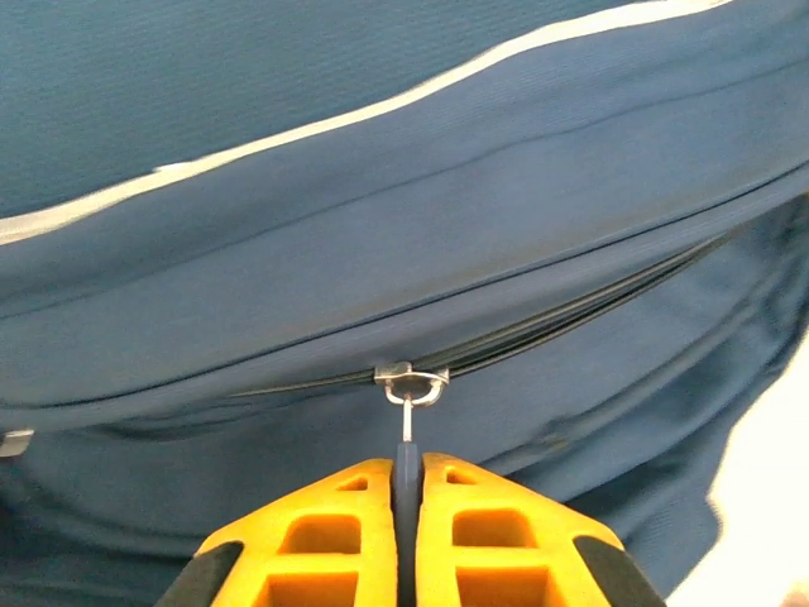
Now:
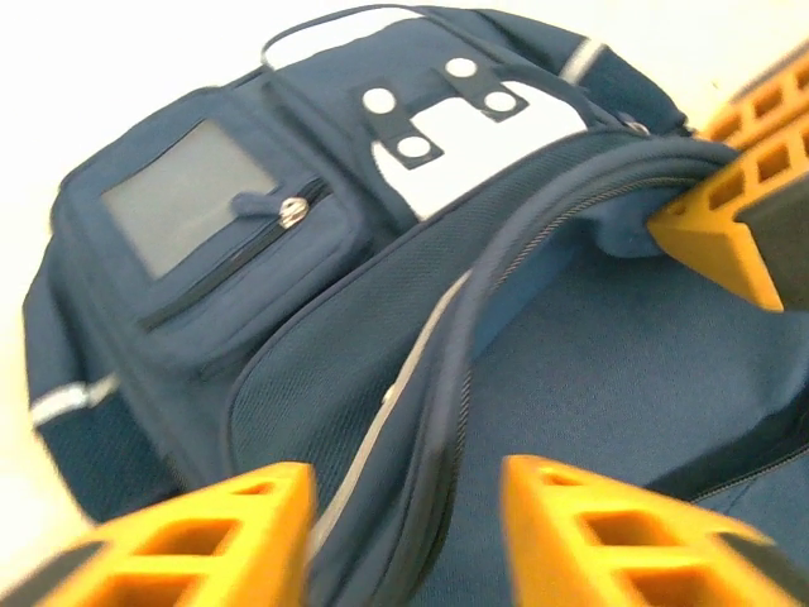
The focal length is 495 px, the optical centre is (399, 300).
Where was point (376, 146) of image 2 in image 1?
out of view
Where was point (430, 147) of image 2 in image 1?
out of view
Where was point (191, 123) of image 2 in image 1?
out of view
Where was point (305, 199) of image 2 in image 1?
out of view
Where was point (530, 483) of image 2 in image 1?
on the gripper
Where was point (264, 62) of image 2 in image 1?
out of view
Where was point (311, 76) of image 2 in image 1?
out of view
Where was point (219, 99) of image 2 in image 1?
out of view
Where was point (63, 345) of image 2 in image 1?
out of view
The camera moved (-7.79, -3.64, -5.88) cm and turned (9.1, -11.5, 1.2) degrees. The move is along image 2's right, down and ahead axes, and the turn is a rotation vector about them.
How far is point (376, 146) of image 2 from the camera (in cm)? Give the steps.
Match in image 1: out of view, so can't triangulate
Estimated depth ≈ 25.6 cm
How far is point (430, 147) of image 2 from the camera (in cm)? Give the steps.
Match in image 1: out of view, so can't triangulate
Estimated depth ≈ 25.6 cm
